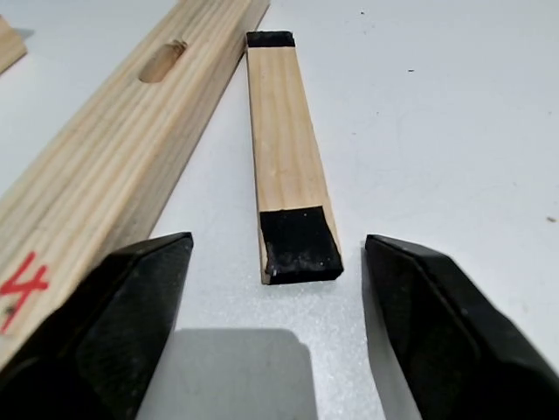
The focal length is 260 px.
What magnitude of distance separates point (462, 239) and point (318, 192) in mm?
61

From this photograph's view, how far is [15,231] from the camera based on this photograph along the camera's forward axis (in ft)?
0.271

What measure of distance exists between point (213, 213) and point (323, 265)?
5.2cm

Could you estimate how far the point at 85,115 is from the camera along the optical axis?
10.9 cm

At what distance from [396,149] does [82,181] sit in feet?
0.429

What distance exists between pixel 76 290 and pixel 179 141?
73 mm

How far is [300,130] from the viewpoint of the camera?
11.8 centimetres

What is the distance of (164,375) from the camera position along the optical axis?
8.2cm

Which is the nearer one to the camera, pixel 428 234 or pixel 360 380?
pixel 360 380

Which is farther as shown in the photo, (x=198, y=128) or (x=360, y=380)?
(x=198, y=128)

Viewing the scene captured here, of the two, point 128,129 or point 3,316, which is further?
point 128,129

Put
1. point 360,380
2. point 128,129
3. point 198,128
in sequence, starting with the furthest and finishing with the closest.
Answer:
point 198,128
point 128,129
point 360,380

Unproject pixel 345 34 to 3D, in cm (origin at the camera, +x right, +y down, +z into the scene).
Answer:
(4.4, -12.6, 17.5)

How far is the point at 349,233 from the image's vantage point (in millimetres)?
106

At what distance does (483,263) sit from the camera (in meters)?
0.101

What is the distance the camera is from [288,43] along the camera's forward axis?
151 mm

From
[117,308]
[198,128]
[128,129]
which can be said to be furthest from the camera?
[198,128]

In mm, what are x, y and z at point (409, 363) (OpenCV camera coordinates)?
(34, 36, 69)

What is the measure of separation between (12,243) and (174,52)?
10.9 cm

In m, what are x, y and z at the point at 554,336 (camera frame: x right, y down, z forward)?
(0.093, 0.037, 0.088)

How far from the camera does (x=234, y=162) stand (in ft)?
0.405

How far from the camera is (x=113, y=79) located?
121mm

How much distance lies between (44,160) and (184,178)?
0.162ft
